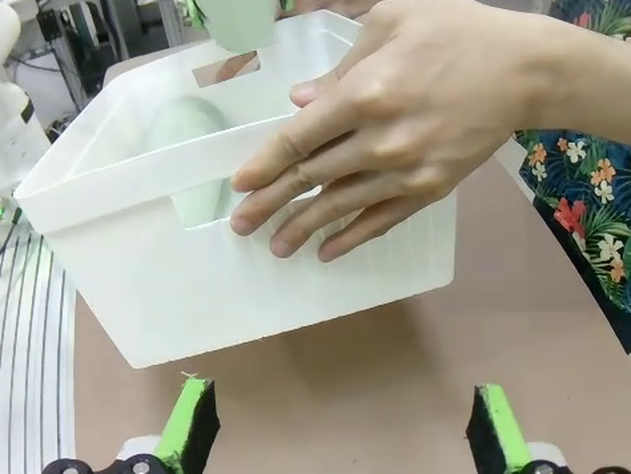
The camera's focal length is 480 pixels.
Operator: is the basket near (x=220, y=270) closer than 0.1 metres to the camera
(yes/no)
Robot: No
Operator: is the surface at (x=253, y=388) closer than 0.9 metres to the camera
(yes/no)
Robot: Yes
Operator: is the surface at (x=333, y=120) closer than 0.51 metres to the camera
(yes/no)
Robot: Yes
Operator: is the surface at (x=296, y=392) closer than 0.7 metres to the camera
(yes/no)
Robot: Yes
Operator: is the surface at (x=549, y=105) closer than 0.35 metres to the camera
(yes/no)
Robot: Yes
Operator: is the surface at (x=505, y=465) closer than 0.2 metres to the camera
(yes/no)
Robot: Yes
